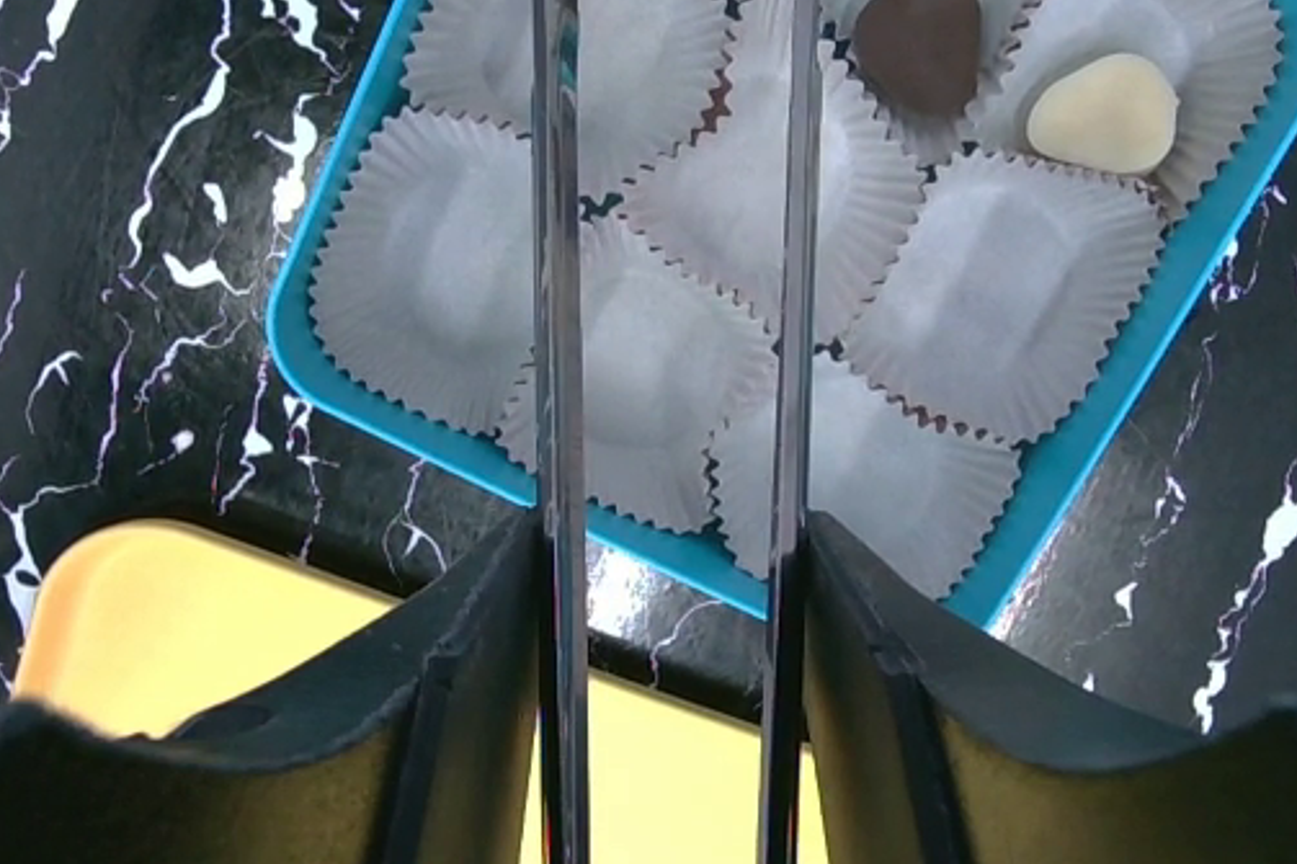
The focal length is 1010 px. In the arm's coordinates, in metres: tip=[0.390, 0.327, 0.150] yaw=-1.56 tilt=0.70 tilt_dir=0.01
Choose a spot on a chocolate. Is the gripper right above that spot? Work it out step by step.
Chocolate: at (919, 24)
Spot straight below the gripper: (672, 393)
Error right in the picture: about 0.061 m
Error up in the picture: about 0.092 m
Picture right, in the arm's axes = (cos(yaw), sin(yaw)) = (cos(-1.56), sin(-1.56)) = (0.011, -1.000)
Picture up, in the arm's axes = (-sin(yaw), cos(yaw)) = (1.000, 0.011)
Move = error right * picture right + error up * picture up = 0.061 * (0.011, -1.000) + 0.092 * (1.000, 0.011) = (0.093, -0.060) m
Target = tip + move = (0.390, 0.327) + (0.093, -0.060) = (0.483, 0.267) m
Distance to move = sqrt(0.093^2 + (-0.060)^2) = 0.111 m
Lined up (within 0.02 m)? 0.111 >= 0.02, so no
